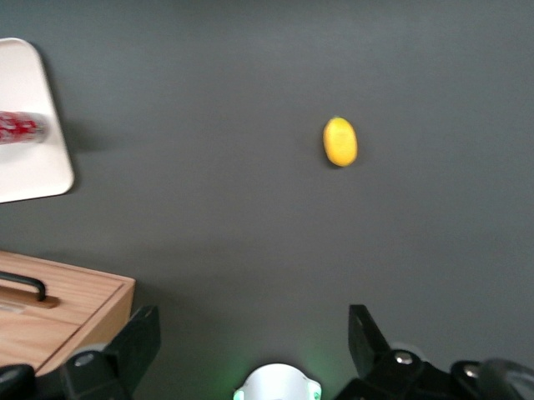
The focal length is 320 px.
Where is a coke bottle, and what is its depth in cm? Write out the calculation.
Position in the image: (18, 127)
Endpoints: (24, 112), (24, 142)
Span in pixels = 142 − 112 = 30 px
Actual span ≈ 5.0 cm
Depth = focal length × actual span ÷ span in pixels = 320 × 5.0 ÷ 30 = 53.3 cm
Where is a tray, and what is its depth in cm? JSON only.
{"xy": [25, 178], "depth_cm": 57.7}
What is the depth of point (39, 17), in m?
0.52
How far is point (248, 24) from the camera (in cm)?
53.6
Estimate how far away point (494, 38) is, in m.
0.55
